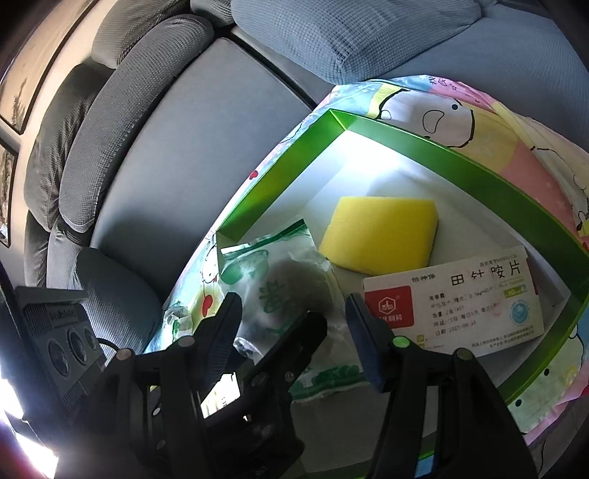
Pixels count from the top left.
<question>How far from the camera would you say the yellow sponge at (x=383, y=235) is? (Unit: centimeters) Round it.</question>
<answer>15 cm</answer>
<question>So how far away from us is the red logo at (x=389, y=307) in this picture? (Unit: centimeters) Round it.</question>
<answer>11 cm</answer>
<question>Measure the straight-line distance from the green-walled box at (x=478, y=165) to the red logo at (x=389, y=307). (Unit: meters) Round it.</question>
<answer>0.09 m</answer>
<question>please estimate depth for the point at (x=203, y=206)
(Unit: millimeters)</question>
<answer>533 mm</answer>
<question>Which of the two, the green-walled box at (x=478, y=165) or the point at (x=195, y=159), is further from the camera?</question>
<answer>The point at (x=195, y=159)</answer>
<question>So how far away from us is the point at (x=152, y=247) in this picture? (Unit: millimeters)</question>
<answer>546 mm</answer>
